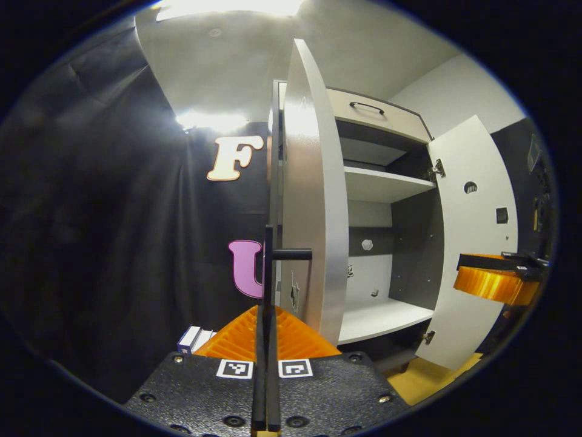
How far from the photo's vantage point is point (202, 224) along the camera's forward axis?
27.1 centimetres

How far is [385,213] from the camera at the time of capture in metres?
0.243

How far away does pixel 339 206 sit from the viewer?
0.090 meters

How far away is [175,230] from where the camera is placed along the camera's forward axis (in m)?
0.255

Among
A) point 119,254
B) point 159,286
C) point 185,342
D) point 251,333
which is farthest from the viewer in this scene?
point 159,286

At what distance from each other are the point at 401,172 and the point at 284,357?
25.5 centimetres

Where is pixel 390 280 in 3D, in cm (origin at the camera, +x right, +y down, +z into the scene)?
(14.0, 9.5, 23.2)

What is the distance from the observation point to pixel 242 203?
0.929 feet

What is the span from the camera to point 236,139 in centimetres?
29.1

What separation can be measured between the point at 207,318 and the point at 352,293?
8.51 inches

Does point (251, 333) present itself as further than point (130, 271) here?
No

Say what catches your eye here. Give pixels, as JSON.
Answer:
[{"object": "wooden floor", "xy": [425, 379]}]

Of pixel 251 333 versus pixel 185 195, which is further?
pixel 185 195

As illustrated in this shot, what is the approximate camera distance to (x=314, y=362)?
55mm

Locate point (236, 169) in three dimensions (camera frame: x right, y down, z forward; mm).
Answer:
(-84, -89, 288)

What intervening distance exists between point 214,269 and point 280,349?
221mm

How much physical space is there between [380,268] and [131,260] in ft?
1.093

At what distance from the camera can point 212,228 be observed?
10.77 inches
